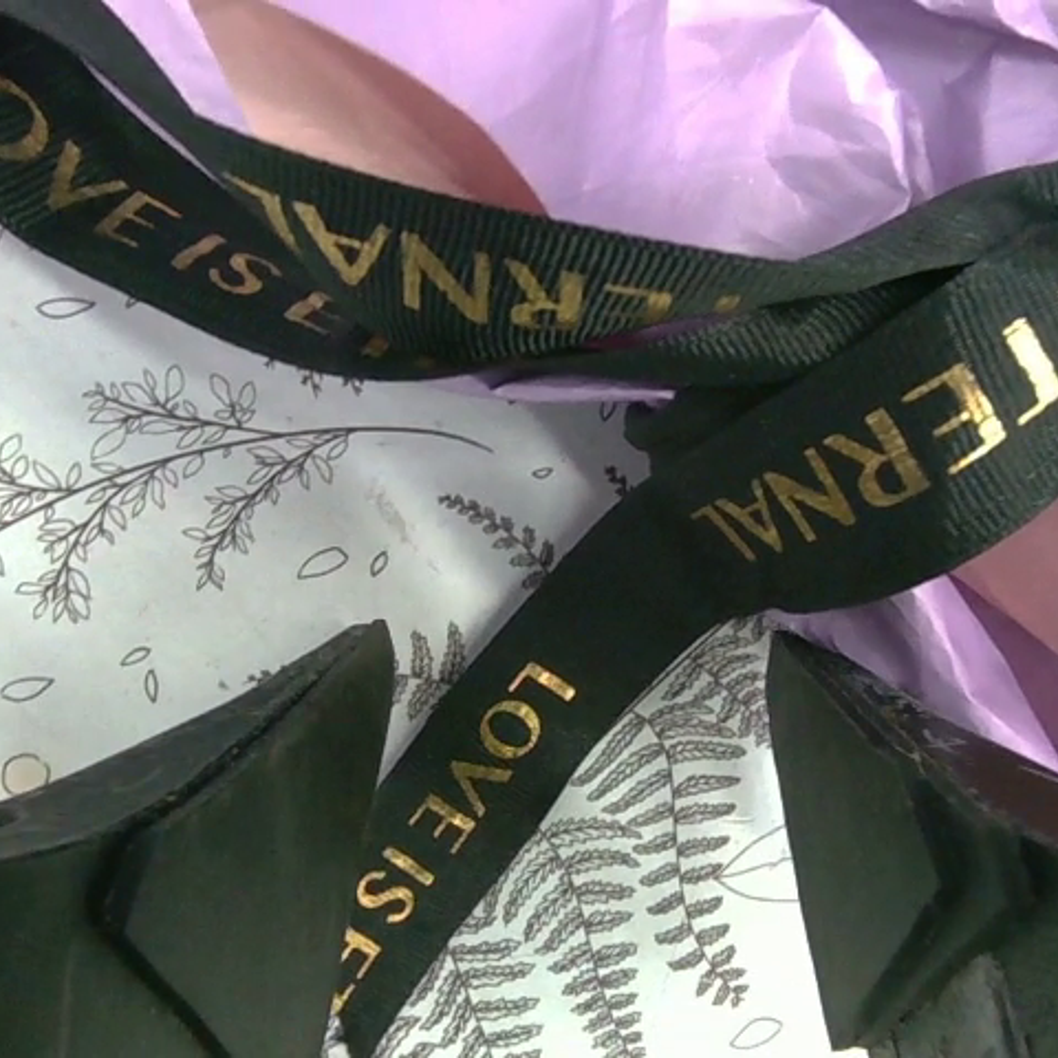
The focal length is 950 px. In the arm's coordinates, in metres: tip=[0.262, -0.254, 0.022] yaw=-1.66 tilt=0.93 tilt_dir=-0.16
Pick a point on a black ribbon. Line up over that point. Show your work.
Black ribbon: at (913, 369)
Where the gripper would land: (577, 658)
Error right in the image: about 0.026 m
Error up in the image: about 0.030 m
Image right, in the arm's axes = (cos(yaw), sin(yaw)) = (cos(-1.66), sin(-1.66)) = (-0.089, -0.996)
Image up, in the arm's axes = (-sin(yaw), cos(yaw)) = (0.996, -0.089)
Move = error right * image right + error up * image up = 0.026 * (-0.089, -0.996) + 0.030 * (0.996, -0.089) = (0.028, -0.029) m
Target = tip + move = (0.262, -0.254) + (0.028, -0.029) = (0.290, -0.283) m
Length of the move = sqrt(0.028^2 + (-0.029)^2) = 0.040 m
Already lined up (within 0.02 m)? 0.040 >= 0.02, so no
